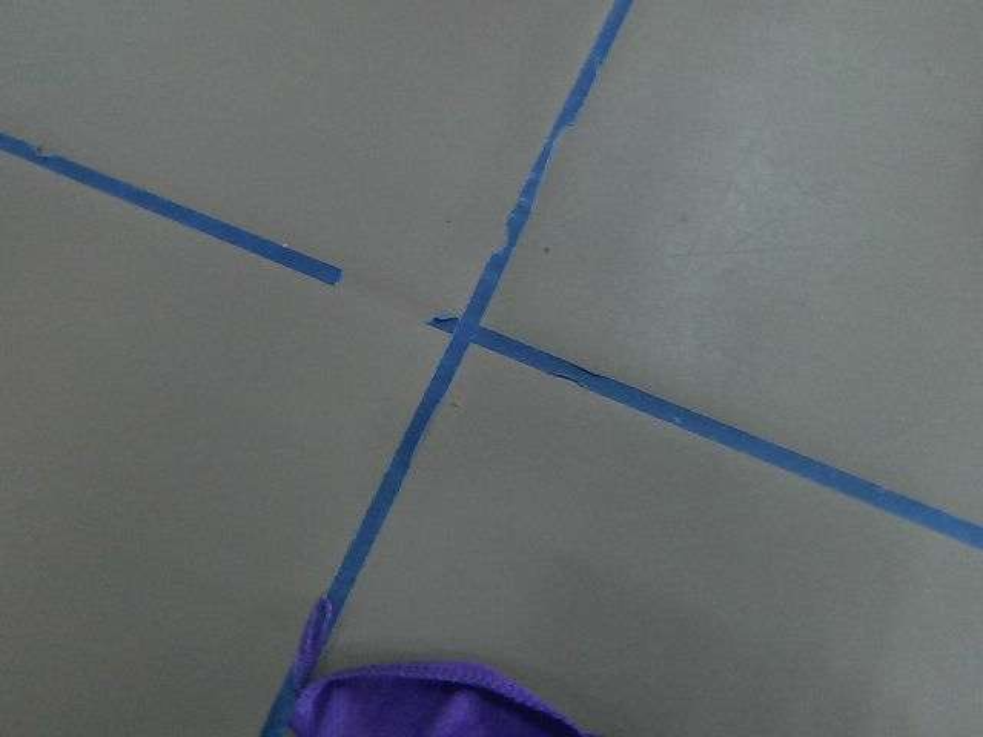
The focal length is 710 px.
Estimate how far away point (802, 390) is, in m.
0.35
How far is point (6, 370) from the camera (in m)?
0.37
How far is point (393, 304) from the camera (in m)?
0.37
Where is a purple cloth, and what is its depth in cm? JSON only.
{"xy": [410, 699], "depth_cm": 30.9}
